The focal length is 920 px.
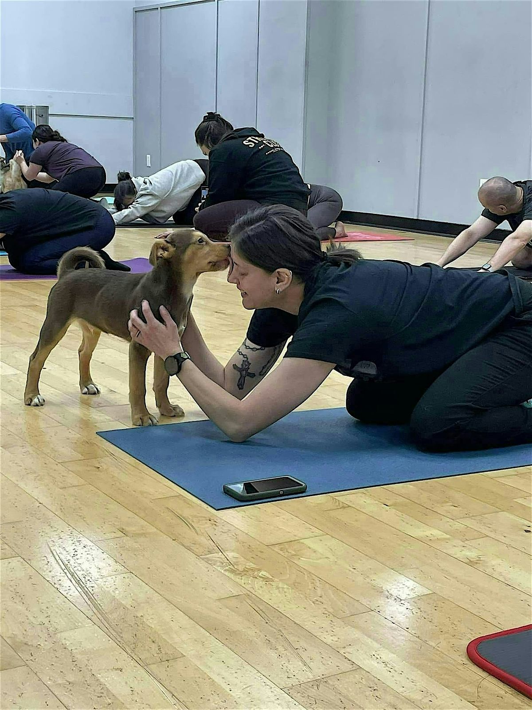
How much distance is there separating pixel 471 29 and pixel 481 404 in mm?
7064

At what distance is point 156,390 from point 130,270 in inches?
113

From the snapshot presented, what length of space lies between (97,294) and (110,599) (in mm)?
1379

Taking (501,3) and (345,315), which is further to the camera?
(501,3)

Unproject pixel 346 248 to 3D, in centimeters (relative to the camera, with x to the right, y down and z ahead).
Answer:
(24, -31, 272)

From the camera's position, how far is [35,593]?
177cm

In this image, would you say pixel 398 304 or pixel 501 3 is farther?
pixel 501 3

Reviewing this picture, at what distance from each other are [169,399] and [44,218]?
2.89m

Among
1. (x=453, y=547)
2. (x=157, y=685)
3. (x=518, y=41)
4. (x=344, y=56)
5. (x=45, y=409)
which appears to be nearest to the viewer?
(x=157, y=685)

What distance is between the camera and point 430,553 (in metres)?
2.02

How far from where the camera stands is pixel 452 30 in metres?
8.97

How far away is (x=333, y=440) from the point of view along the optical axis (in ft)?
9.25

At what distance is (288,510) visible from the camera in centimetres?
225

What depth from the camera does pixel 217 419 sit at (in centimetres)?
260

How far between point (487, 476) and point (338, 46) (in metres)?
8.69

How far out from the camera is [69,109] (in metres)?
12.9

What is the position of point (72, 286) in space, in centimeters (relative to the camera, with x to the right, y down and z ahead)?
(-64, -22, 301)

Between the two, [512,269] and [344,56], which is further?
[344,56]

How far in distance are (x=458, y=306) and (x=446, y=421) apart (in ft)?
1.10

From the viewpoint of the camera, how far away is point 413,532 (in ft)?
7.00

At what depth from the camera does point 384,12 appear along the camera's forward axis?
31.8ft

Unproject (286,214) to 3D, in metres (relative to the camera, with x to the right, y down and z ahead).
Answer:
(0.06, -0.39, 2.53)

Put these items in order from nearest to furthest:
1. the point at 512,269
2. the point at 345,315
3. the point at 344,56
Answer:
1. the point at 345,315
2. the point at 512,269
3. the point at 344,56
